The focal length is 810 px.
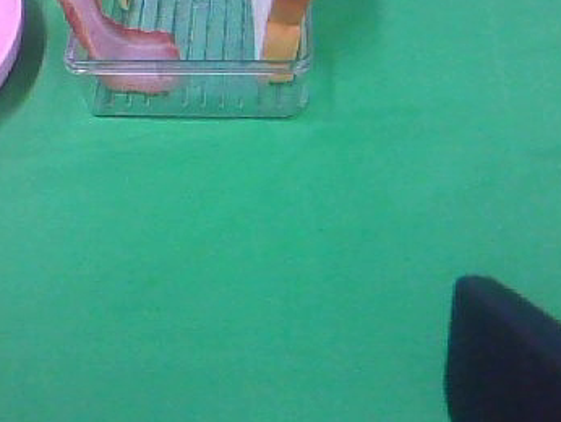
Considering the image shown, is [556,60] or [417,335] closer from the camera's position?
[417,335]

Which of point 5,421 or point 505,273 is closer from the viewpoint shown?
point 5,421

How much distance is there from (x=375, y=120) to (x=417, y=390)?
0.15m

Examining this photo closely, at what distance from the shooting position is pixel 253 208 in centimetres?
42.2

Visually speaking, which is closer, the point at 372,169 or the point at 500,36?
the point at 372,169

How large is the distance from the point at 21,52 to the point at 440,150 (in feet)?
0.84

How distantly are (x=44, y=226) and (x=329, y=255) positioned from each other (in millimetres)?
147

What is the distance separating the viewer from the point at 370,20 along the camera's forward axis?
1.650 ft

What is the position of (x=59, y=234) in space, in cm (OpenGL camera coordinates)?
(-11.4, -1.2, -41.0)

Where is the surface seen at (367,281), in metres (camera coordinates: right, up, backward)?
(0.041, -0.033, -0.400)

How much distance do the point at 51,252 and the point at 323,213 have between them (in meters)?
0.14

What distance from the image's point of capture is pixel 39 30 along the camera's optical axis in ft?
1.62

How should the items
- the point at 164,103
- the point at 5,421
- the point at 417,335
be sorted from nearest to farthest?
the point at 5,421, the point at 417,335, the point at 164,103

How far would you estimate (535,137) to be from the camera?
45.3 cm

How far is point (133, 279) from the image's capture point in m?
0.40

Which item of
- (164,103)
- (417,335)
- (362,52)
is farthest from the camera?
(362,52)

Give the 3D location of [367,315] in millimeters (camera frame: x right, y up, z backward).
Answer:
(40, -48, -390)

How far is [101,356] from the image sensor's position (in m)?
0.37

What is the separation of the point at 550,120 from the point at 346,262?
0.482 ft

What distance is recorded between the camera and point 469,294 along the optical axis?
11.6cm

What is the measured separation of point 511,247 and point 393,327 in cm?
7.5

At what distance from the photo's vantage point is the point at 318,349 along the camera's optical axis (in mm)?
379

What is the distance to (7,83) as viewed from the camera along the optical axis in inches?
18.43
